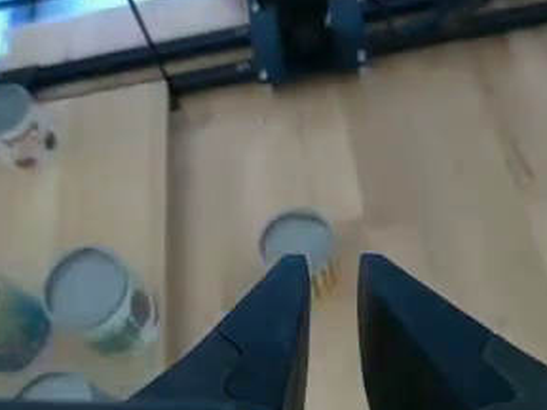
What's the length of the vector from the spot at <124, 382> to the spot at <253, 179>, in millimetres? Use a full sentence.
The segment joining the spot at <124, 382> and the spot at <253, 179> has a length of 232 millimetres.
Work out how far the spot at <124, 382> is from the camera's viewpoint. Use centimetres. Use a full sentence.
The spot at <124, 382> lies at roughly 49.3 centimetres from the camera.
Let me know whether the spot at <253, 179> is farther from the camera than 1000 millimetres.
no
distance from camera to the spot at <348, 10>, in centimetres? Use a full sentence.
The camera is separated from the spot at <348, 10> by 64.9 centimetres.
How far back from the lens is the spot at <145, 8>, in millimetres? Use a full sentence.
From where the picture was taken, the spot at <145, 8> is about 751 millimetres away.
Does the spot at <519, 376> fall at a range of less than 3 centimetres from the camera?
no
